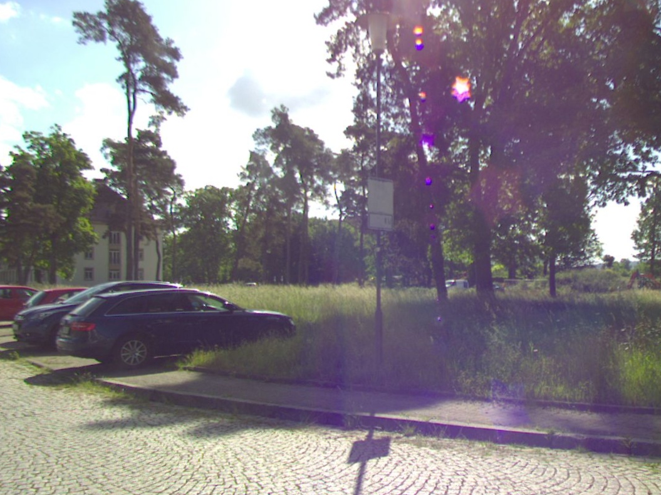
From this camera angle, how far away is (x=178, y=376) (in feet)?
35.4

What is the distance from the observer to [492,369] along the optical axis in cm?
824

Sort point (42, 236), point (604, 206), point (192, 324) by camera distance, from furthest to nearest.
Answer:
point (42, 236)
point (604, 206)
point (192, 324)

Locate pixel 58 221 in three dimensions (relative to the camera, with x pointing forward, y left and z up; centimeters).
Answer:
(6696, 2635, 238)

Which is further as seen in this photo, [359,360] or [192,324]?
[192,324]

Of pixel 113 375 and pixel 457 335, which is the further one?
pixel 113 375

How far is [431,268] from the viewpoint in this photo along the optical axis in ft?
122

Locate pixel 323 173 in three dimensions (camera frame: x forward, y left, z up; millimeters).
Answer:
(71804, 519, 8126)

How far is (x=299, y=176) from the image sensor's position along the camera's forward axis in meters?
74.3

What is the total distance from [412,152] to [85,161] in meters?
58.4

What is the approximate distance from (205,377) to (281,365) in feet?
4.32

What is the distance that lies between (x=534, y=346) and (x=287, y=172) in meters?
64.6

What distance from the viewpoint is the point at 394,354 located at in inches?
362

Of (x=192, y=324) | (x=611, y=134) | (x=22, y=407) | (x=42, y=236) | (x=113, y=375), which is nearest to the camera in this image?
(x=22, y=407)

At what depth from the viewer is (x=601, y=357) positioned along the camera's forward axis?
25.6 ft

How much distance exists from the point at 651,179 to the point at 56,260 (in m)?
72.1

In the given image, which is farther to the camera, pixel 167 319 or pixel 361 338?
pixel 167 319

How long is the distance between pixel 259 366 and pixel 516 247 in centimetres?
3077

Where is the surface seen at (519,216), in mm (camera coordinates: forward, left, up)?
(37483, -11716, 1922)

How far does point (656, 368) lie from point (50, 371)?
10809mm

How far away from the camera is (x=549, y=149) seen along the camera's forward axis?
934 inches

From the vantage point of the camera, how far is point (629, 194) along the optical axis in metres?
24.9

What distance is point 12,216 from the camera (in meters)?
77.7
